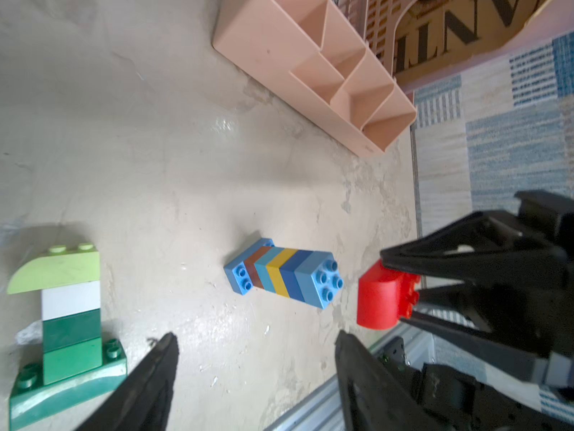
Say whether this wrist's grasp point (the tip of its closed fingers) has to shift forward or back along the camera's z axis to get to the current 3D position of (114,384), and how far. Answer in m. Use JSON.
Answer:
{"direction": "forward", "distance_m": 0.066}

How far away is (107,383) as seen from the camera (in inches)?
6.25

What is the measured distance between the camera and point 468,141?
0.641 m

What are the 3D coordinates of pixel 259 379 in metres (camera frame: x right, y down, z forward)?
(-0.035, 0.184, 0.293)

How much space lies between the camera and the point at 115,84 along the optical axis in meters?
0.193

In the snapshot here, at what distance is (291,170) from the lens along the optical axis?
1.126 feet

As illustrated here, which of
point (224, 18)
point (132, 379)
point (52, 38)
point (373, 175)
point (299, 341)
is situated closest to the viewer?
point (132, 379)

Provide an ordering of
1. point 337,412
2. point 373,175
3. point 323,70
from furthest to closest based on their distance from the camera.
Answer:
point 373,175 → point 337,412 → point 323,70

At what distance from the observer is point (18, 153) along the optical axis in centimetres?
14.9

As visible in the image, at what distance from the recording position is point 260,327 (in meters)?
0.295

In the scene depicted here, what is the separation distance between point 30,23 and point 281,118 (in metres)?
0.251

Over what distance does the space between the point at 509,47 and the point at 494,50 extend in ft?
0.042

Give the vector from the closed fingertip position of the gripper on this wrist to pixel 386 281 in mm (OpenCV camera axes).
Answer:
(69, -11, 58)

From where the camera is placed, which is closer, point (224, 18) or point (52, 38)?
point (52, 38)

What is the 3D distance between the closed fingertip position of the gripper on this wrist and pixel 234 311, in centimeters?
18.9

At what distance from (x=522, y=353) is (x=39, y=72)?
353 mm

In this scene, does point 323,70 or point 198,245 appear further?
point 323,70

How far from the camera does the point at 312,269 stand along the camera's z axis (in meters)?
0.201

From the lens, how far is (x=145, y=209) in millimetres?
207

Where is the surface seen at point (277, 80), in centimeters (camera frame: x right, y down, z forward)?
(-1.3, -15.6, 29.3)

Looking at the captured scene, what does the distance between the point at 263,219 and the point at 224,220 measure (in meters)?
0.055

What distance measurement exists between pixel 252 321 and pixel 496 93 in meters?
0.719

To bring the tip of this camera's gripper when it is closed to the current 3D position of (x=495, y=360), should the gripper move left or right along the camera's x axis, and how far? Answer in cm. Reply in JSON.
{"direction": "right", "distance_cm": 12.7}

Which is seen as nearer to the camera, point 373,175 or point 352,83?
point 352,83

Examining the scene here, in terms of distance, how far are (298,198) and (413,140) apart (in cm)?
53.8

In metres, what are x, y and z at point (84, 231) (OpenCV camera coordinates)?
(-0.161, 0.012, 0.175)

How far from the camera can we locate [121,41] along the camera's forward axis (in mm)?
197
